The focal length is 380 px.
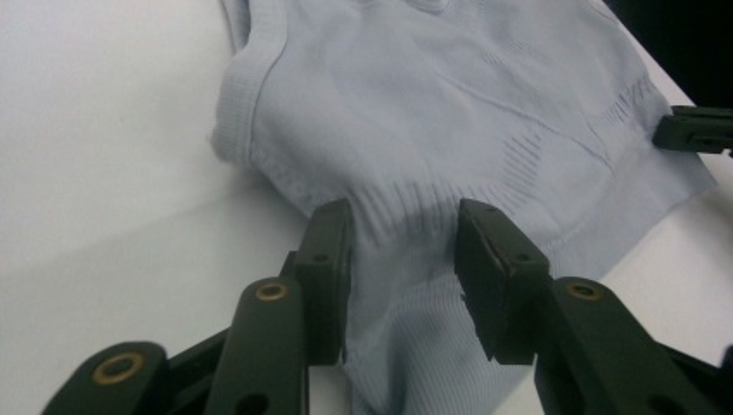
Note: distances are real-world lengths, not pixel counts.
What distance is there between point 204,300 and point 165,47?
103mm

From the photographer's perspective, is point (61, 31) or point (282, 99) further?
point (61, 31)

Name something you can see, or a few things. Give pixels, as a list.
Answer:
- ribbed fabric [450,104]

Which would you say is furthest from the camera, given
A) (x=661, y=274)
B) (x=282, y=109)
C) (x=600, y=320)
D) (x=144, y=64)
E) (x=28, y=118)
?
(x=661, y=274)

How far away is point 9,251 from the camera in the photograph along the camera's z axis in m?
0.101

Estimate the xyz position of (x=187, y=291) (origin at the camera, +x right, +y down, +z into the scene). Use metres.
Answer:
(-0.055, 0.026, 0.116)

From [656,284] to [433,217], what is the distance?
0.207m

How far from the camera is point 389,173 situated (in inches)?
3.83

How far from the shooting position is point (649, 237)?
24.2 cm

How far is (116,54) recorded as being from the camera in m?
0.139

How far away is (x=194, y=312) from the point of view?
0.114 meters

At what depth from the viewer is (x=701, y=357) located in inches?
8.38

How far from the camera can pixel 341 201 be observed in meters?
0.099

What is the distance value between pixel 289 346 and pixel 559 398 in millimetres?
45

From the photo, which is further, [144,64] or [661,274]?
[661,274]

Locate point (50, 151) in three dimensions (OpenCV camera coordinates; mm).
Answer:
(-98, -18, 116)

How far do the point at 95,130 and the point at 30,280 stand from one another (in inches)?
2.03

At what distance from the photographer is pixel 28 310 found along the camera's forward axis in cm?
9.8
